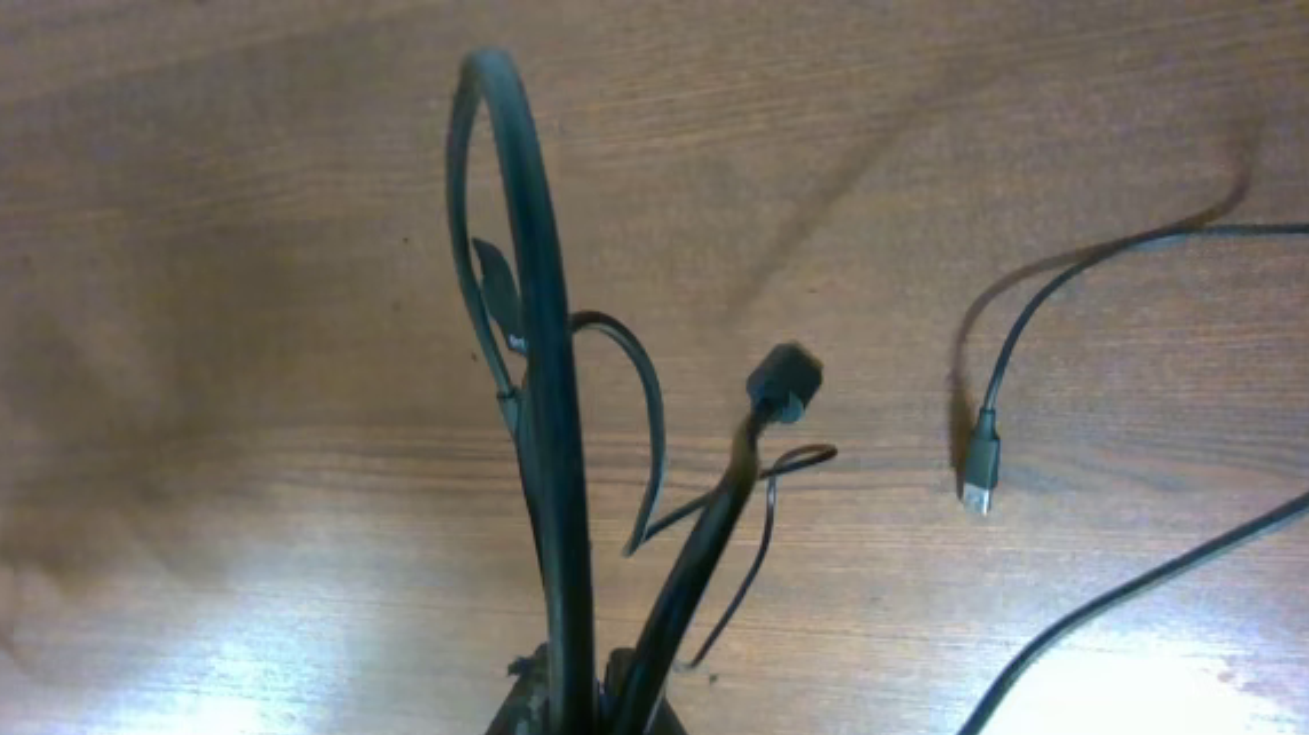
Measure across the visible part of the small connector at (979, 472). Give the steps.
True span ≈ 4.7 cm
Edge pixels: (974, 510), (988, 411)
Span in pixels = √((988 - 974)² + (510 - 411)²) = 100 px
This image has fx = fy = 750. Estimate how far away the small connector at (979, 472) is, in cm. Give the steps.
Depth = focal length × true span / span in pixels = 750 × 4.7 / 100 = 35.2 cm
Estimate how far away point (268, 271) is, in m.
0.45
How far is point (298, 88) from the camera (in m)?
0.43
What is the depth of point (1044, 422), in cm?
33.6
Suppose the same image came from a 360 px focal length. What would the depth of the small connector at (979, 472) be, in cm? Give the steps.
Depth = focal length × true span / span in pixels = 360 × 4.7 / 100 = 16.9 cm
